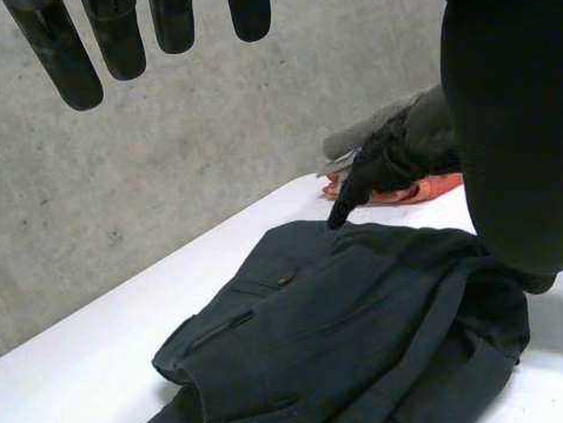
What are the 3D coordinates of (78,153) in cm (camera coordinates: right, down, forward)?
(-31.1, -8.8, 69.0)

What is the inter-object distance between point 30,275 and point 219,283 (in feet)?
0.933

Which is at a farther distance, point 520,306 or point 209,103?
point 209,103

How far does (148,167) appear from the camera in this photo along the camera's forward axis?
774 mm

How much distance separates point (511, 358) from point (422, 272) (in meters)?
0.068

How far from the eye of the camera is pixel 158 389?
404mm

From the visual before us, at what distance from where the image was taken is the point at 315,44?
1077 millimetres

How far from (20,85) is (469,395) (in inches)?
26.26

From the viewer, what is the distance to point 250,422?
252mm

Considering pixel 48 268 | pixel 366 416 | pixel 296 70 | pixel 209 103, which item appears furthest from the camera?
pixel 296 70

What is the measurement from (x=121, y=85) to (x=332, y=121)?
1.756 feet

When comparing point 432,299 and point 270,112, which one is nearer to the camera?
point 432,299

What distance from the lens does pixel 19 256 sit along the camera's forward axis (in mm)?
631

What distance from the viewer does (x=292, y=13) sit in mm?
1026

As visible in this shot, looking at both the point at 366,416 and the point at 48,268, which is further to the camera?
the point at 48,268

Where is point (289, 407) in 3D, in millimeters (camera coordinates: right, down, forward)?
(4, 108, 256)

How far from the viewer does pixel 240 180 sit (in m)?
0.912

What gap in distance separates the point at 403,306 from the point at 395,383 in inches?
1.79

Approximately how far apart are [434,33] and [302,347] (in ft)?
4.731

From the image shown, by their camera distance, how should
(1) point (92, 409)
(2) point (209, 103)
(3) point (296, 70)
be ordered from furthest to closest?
(3) point (296, 70), (2) point (209, 103), (1) point (92, 409)

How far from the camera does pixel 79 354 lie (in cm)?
52.9

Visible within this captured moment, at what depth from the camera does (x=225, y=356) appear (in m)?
0.260

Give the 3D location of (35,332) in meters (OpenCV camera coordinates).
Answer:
(-0.350, 0.173, 0.643)
